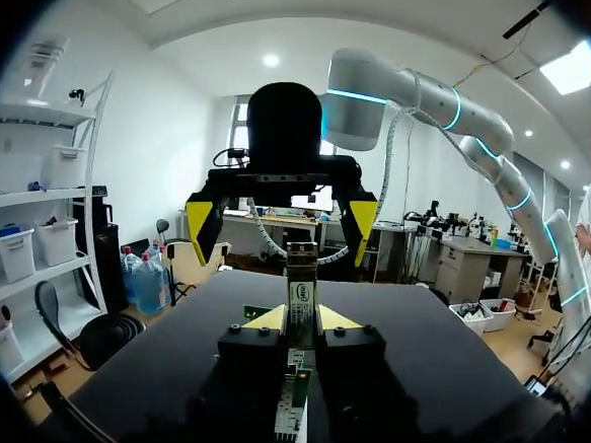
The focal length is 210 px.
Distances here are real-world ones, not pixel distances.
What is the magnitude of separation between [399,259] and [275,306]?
2600mm

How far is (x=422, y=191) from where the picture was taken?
2.659 meters

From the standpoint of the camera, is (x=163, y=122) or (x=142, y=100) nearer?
(x=142, y=100)

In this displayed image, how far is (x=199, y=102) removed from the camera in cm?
258.1

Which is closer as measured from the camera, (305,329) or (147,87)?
(305,329)

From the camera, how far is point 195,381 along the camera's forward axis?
208mm

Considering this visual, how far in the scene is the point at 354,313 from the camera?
448mm

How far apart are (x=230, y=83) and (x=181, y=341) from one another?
324.4 cm

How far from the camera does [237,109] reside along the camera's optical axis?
3145 millimetres

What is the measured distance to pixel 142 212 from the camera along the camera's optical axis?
6.347 feet

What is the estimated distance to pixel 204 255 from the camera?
12.2cm

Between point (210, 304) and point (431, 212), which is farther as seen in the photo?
point (431, 212)

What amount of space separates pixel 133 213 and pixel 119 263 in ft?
2.408

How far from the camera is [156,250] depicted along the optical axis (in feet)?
5.560

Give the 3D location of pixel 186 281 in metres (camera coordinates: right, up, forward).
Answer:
(-0.777, -0.418, 1.327)

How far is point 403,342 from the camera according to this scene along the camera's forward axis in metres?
0.328

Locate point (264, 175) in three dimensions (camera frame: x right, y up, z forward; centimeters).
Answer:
(-2.8, 4.1, 18.7)

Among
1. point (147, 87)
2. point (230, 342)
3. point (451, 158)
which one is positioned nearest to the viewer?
point (230, 342)

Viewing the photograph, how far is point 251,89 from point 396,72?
3.186 m

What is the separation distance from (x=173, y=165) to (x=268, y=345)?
2897 mm

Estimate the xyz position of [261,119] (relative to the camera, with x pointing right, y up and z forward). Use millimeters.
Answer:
(-30, 89, 169)

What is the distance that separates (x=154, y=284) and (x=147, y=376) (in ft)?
5.087

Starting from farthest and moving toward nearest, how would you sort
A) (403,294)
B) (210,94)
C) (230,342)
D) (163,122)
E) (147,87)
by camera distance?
1. (210,94)
2. (163,122)
3. (147,87)
4. (403,294)
5. (230,342)
